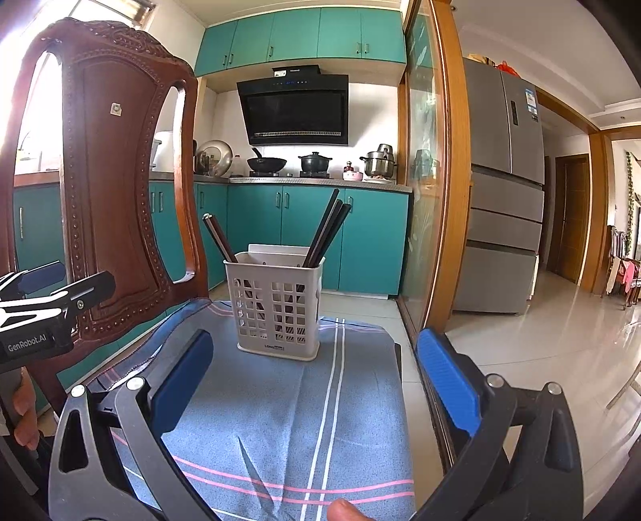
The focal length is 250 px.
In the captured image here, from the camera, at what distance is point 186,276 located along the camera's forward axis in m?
0.437

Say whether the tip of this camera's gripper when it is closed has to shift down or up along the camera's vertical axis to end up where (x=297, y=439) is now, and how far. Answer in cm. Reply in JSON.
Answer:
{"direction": "down", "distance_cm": 14.8}

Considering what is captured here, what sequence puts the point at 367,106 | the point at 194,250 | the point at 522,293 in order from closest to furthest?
1. the point at 194,250
2. the point at 522,293
3. the point at 367,106

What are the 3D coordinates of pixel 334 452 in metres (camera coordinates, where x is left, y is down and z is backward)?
(-0.018, 0.189, -0.189)

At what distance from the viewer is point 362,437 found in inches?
8.03

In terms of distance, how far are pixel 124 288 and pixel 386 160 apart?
1839 mm

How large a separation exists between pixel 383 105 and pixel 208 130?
1595 millimetres

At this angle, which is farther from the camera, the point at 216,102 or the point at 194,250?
the point at 216,102

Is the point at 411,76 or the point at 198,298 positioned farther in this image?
the point at 411,76

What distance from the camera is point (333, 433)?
0.703 ft

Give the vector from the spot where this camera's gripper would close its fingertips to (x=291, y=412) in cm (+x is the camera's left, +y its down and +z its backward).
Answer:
(3.0, 13.9, -11.7)

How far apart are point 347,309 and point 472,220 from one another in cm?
95.5

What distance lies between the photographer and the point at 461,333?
3.935 ft

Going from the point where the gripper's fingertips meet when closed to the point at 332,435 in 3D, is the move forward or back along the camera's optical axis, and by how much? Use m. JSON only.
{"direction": "forward", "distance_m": 0.083}

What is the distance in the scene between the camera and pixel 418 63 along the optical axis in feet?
3.618

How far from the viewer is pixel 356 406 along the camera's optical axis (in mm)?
251

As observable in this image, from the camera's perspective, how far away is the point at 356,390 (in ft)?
0.914

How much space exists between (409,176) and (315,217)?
0.719 meters

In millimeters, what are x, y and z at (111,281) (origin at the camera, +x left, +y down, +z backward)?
(138, 14, -123)

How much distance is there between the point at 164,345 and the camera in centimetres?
32.6

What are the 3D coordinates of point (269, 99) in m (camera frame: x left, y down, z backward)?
(0.375, -1.280, -1.634)

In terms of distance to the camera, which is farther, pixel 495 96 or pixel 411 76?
pixel 411 76

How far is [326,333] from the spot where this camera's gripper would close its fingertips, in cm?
30.0

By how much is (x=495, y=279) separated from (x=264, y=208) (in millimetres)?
1636

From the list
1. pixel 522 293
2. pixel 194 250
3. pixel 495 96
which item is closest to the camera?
pixel 194 250

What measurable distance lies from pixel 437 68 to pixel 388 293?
55.63 inches

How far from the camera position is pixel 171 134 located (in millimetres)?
1031
